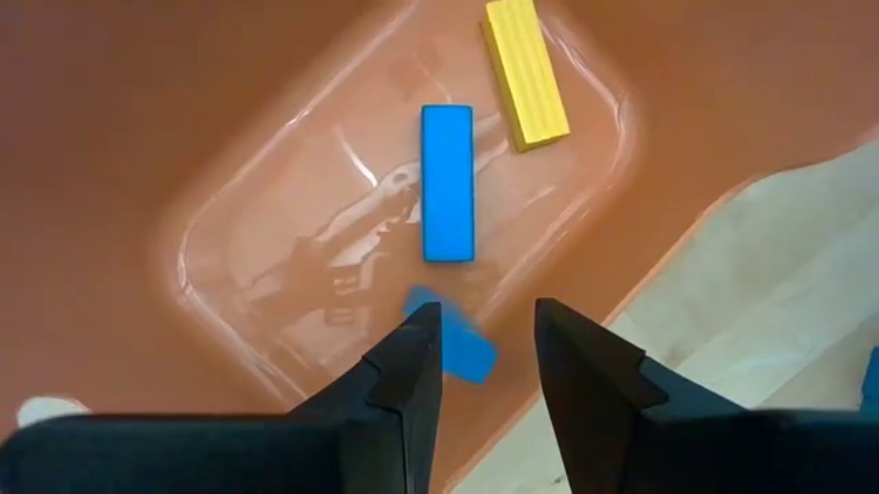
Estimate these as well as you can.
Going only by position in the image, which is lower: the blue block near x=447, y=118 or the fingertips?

the fingertips

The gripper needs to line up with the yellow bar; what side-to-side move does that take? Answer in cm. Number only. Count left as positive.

-2.5

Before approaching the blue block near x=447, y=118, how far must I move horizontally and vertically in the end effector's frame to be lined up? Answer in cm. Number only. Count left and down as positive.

(+0.9, -4.2)

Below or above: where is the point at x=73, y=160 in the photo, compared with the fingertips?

above

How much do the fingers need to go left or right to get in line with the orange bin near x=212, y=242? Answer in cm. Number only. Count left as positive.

+12.4

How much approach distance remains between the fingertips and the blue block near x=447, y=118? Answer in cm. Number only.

12.4

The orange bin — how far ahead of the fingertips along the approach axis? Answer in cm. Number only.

10.9

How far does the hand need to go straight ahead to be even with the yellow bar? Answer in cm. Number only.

14.2

